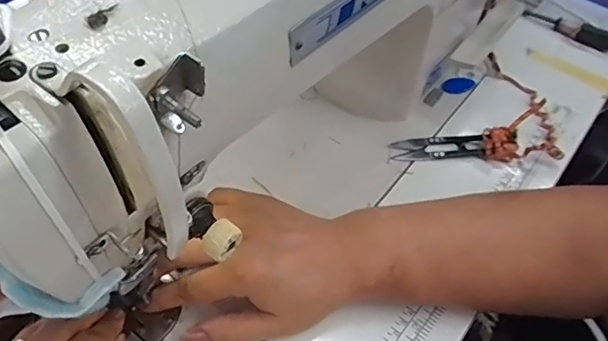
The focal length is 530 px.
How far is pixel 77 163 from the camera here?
19.4 cm

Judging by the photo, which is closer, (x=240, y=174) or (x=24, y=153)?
(x=24, y=153)

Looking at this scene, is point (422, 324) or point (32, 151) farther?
point (422, 324)

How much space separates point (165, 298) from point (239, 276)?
61 mm

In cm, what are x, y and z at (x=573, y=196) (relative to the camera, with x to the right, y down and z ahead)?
(18.7, 1.8, 36.7)

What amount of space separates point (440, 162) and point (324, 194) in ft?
0.353

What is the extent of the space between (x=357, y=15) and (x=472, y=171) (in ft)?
0.714

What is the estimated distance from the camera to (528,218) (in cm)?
36.4

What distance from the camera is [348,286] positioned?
34.1cm

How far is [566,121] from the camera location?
48.8 cm

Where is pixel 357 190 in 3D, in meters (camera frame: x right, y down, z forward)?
(0.044, 0.017, 0.438)

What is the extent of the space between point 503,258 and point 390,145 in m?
0.151

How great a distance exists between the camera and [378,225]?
35.8 cm

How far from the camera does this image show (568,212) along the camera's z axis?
1.171 feet

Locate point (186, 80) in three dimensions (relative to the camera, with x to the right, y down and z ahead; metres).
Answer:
(-0.048, -0.037, 0.214)

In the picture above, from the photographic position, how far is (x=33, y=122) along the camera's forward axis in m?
0.182

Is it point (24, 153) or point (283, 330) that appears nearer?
point (24, 153)

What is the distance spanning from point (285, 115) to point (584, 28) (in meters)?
0.329

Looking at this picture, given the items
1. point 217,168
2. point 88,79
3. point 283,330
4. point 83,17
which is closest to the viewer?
point 88,79

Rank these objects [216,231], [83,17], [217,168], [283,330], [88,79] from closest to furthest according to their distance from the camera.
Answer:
[88,79], [83,17], [216,231], [283,330], [217,168]

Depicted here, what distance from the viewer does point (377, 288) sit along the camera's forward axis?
349mm

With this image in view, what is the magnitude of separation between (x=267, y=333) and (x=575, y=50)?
0.442 meters

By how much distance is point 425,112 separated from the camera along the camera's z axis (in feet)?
1.611
